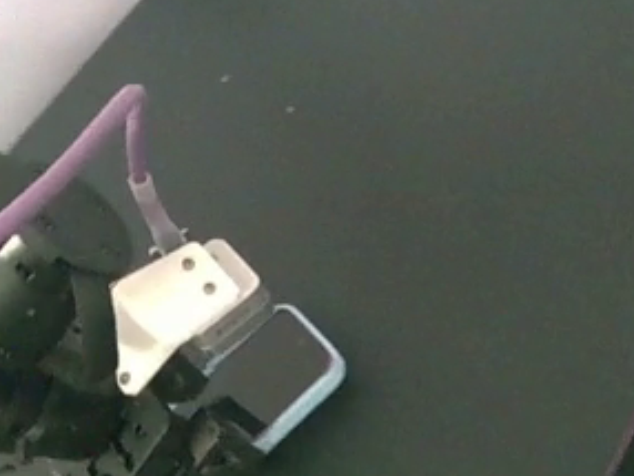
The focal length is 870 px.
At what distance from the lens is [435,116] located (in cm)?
56.7

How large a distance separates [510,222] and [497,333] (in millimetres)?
70

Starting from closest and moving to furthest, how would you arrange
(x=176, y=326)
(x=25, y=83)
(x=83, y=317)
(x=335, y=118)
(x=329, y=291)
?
(x=83, y=317)
(x=176, y=326)
(x=329, y=291)
(x=335, y=118)
(x=25, y=83)

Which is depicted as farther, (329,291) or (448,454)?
(329,291)

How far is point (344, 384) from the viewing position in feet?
1.60

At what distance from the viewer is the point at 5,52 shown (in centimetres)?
79.9

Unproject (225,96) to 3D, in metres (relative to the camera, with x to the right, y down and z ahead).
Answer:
(-0.073, -0.113, 0.684)

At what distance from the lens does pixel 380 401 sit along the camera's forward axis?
0.47 meters

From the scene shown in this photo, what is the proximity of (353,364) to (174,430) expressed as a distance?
0.471 feet

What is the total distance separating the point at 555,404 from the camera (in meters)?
0.43

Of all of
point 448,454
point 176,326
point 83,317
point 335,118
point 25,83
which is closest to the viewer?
point 83,317

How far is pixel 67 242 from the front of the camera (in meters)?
0.30

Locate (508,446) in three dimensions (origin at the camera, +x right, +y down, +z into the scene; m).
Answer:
(0.092, 0.100, 0.426)

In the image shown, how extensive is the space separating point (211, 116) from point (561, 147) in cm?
28.5

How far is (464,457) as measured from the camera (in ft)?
1.42

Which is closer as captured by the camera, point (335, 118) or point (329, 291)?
point (329, 291)

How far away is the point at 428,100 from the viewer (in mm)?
577

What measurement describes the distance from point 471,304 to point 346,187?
132mm

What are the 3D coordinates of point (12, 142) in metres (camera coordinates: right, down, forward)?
(-0.298, -0.093, 0.833)

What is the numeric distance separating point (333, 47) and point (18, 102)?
345 mm

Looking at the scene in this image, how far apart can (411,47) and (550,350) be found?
0.859ft

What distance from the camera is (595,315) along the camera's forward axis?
0.44 meters
